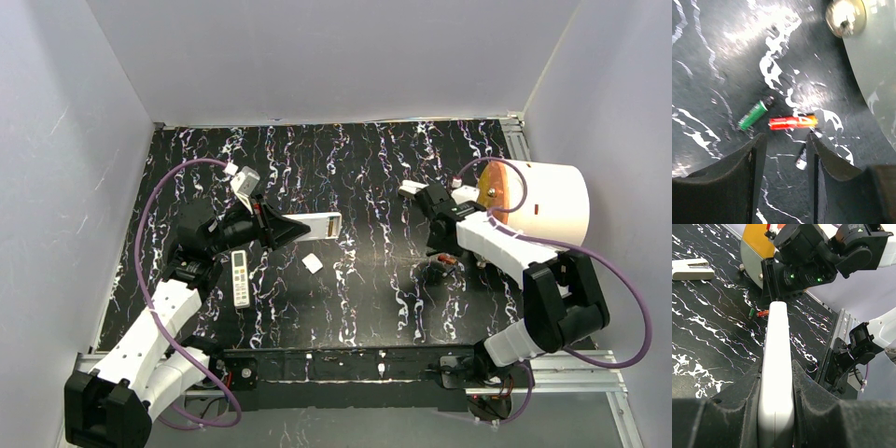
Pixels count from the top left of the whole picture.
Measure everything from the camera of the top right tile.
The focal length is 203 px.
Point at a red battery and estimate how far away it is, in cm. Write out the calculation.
Location: (792, 122)
Endpoints: (768, 123), (817, 120)
Size in pixels = √((817 - 768)² + (123 - 120)²) = 49 px
Physical size ≈ 4.5 cm
Depth = focal length × physical size / size in pixels = 203 × 4.5 / 49 = 18.6 cm
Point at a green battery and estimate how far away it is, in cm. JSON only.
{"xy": [753, 115], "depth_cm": 18.0}
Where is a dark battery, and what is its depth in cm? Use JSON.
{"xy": [801, 160], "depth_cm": 20.9}
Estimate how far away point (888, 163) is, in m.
0.224
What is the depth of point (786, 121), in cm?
18.4
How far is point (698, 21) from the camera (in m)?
0.160
